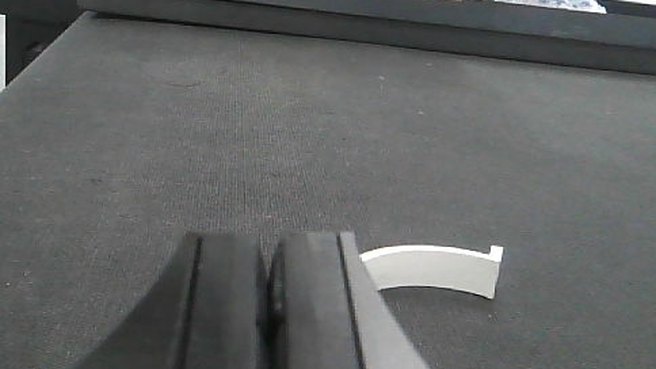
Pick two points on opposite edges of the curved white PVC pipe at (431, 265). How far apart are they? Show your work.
Real size: about 2.5 cm
Edge pixels: (431, 246), (431, 286)
Size in pixels = 286 - 246 = 40 px
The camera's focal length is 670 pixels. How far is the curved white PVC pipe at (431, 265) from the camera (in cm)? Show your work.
Distance = focal length * real size / size in pixels = 670 * 2.5 / 40 = 41.9 cm
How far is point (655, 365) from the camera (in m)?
0.364
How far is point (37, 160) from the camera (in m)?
0.511
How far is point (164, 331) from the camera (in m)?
0.084
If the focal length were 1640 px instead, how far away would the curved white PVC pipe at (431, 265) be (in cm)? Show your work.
Distance = focal length * real size / size in pixels = 1640 * 2.5 / 40 = 102.5 cm
